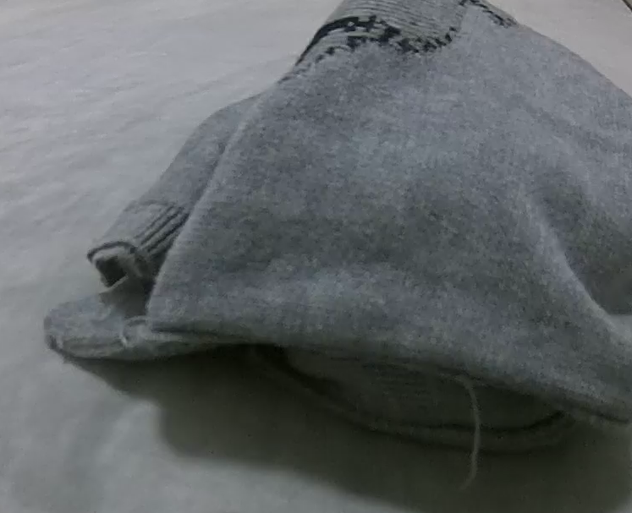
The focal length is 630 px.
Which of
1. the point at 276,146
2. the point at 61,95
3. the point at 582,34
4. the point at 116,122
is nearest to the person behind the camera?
the point at 276,146

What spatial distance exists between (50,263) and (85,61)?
35.5 centimetres

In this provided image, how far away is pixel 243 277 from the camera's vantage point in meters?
0.143

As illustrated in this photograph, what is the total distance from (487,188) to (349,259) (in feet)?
0.115

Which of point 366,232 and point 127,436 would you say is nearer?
point 366,232

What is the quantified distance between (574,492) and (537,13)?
0.707 m

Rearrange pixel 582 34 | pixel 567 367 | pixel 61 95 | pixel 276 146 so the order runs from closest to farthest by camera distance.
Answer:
1. pixel 567 367
2. pixel 276 146
3. pixel 61 95
4. pixel 582 34

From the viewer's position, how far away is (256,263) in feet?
0.470

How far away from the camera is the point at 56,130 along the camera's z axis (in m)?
0.378

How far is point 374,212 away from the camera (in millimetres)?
141

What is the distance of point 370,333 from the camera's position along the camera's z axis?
13.3 cm

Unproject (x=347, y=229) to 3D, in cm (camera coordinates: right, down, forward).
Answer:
(0.7, -0.6, 14.1)

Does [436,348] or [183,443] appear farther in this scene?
[183,443]

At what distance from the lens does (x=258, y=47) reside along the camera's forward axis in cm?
52.1

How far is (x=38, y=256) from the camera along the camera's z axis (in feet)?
0.794

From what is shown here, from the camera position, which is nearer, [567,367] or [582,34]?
[567,367]

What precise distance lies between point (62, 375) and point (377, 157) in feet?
0.370

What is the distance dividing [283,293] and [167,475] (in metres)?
0.056

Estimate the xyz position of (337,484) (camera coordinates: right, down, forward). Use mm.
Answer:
(6, 55, 148)

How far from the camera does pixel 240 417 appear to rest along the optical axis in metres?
0.166

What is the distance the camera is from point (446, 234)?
5.44 inches

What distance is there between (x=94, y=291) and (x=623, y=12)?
2.980ft

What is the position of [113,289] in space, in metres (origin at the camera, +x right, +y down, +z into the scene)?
(-0.065, 0.009, 0.201)
